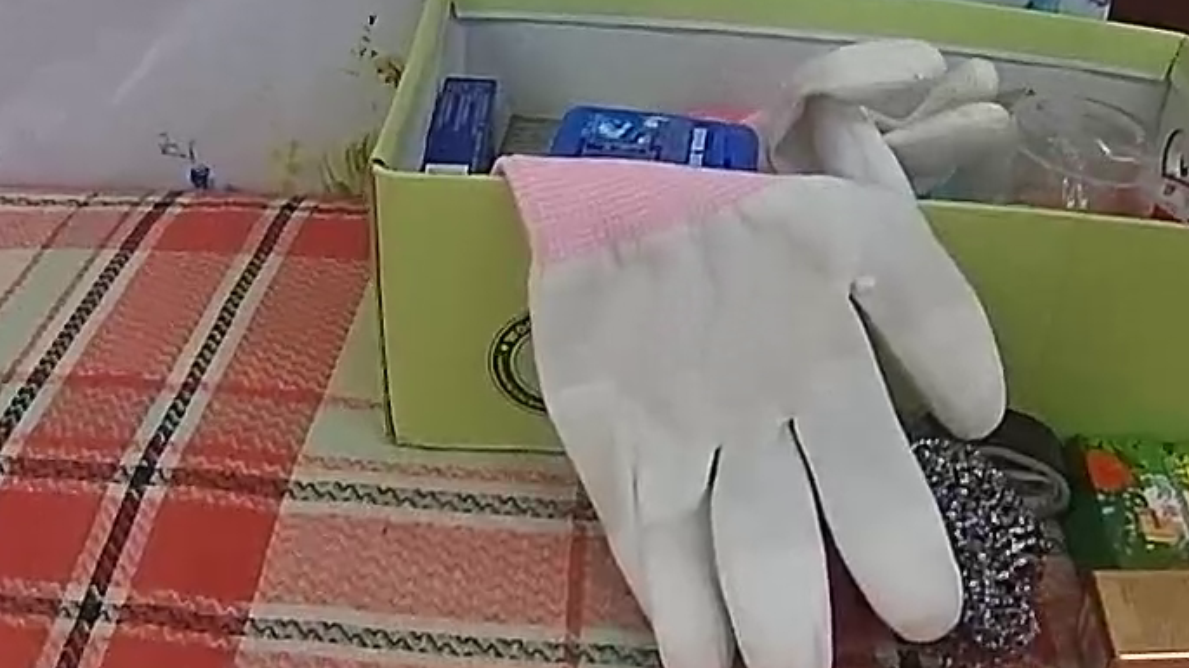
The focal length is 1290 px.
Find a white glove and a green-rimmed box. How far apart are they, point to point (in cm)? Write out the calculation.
White glove: at (705, 360), depth ≈ 30.3 cm
Green-rimmed box: at (1130, 328), depth ≈ 33.7 cm
Difference in the image plane ≈ 11.8 cm
Depth difference = 33.7 − 30.3 = 3.4 cm
Straight-line distance = √(difference in the image plane² + depth difference²) = √(11.8² + 3.4²) = 12.3 cm
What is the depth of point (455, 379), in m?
0.34
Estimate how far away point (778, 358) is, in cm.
30.2
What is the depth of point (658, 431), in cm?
30.9
